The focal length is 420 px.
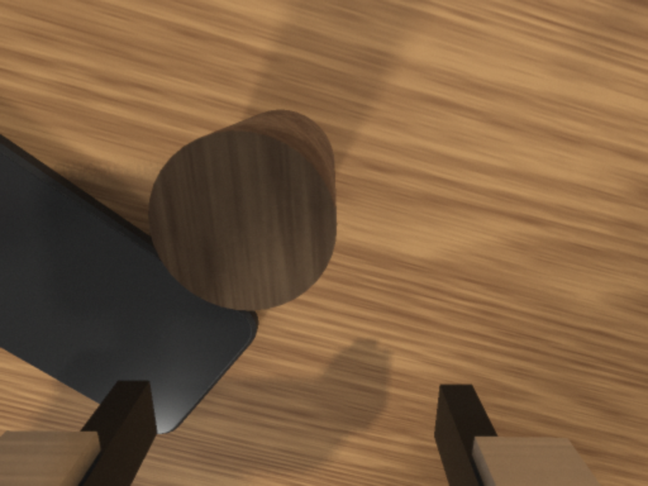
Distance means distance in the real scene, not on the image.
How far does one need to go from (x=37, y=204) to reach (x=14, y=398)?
97 millimetres

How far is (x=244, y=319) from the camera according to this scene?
15.7 cm

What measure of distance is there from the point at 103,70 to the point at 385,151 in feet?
0.312

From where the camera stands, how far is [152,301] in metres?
0.155

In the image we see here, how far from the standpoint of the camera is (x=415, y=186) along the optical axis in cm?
14.7

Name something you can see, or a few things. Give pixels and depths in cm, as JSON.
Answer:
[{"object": "phone", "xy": [103, 298], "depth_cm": 15.5}, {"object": "cylinder", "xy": [248, 211], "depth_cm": 8.0}]

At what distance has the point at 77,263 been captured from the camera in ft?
0.494

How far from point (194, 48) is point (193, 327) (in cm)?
9.7

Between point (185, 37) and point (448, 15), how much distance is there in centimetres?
8.1

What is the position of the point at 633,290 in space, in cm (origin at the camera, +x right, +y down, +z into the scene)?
(11.7, 1.8, 16.0)

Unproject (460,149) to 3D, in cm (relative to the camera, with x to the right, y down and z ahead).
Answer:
(4.6, -3.1, 14.2)

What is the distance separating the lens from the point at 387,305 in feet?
0.537

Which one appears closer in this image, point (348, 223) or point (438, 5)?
point (438, 5)

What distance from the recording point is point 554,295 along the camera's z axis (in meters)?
0.161

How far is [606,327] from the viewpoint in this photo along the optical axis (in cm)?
16.5

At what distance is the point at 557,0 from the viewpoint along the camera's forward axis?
0.415 feet

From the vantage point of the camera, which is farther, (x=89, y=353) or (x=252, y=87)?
(x=89, y=353)

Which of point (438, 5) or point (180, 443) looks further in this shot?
point (180, 443)
